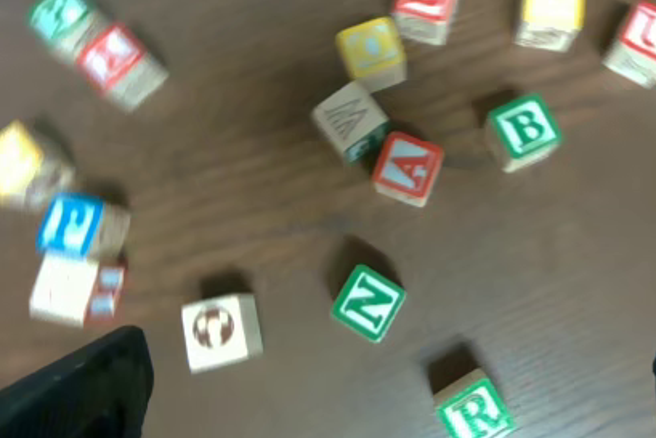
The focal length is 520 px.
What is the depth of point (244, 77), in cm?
32.3
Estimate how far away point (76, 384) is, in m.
0.078
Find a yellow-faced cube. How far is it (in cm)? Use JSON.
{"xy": [371, 50], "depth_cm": 29.1}
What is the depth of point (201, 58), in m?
0.327
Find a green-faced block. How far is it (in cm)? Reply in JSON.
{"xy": [371, 299], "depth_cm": 26.2}
